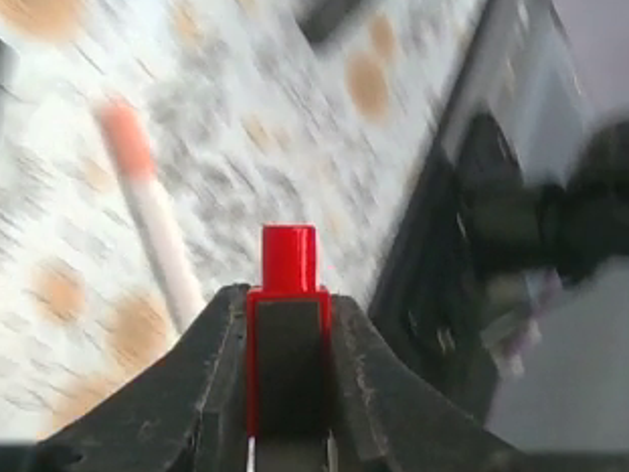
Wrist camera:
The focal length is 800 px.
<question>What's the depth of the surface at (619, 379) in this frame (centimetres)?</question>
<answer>73.5 centimetres</answer>
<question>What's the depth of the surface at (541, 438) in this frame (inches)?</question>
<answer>23.2 inches</answer>
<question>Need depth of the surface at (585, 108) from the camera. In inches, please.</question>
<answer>29.7 inches</answer>
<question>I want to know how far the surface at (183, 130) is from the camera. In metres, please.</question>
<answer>0.343 metres</answer>
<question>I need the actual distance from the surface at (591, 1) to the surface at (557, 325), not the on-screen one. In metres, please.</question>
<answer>0.286 metres</answer>
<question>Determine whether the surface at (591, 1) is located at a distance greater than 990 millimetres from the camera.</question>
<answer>nope</answer>
